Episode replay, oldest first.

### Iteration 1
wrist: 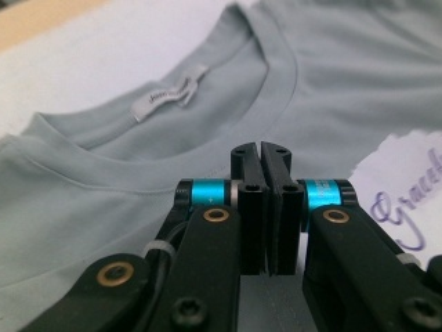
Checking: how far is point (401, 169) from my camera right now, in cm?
roughly 15.9 cm
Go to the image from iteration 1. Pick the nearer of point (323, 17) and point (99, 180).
point (99, 180)

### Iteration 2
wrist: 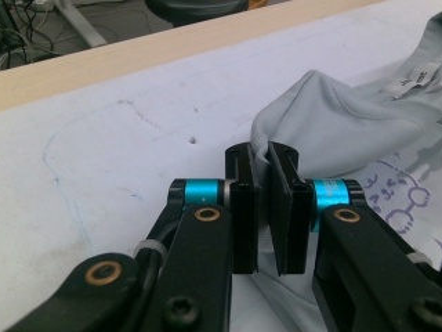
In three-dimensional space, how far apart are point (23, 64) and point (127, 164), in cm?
roughly 132.3 cm
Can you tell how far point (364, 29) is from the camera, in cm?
roughly 35.9 cm
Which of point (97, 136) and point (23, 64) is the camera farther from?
point (23, 64)
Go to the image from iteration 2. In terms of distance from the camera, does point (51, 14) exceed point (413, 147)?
yes
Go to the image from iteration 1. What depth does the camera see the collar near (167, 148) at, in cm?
roughly 16.2 cm
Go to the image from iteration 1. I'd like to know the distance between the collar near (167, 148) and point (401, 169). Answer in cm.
roughly 12.7 cm
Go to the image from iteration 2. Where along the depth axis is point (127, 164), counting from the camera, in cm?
roughly 20.3 cm
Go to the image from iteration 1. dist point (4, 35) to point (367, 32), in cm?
roughly 28.4 cm
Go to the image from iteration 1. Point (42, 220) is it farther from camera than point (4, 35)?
no
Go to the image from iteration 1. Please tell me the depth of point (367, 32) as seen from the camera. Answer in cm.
roughly 21.0 cm
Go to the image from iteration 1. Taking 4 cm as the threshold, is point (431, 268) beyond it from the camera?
yes
